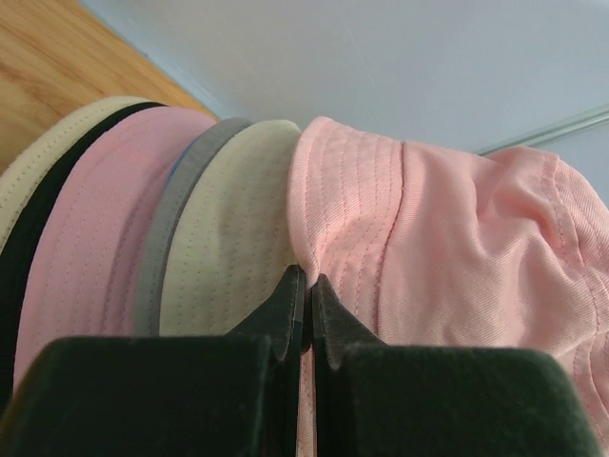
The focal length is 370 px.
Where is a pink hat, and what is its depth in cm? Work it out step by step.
Pixel: (83, 271)
Opposite edges: (47, 224), (139, 261)
Size in the image = √((139 − 47)² + (261 − 224)²) = 99 px
Actual size ≈ 3.5 cm
Depth = focal length × actual size ÷ size in the image = 370 × 3.5 ÷ 99 = 13.1 cm
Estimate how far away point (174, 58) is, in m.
0.502
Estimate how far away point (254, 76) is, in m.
0.561
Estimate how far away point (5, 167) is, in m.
0.268
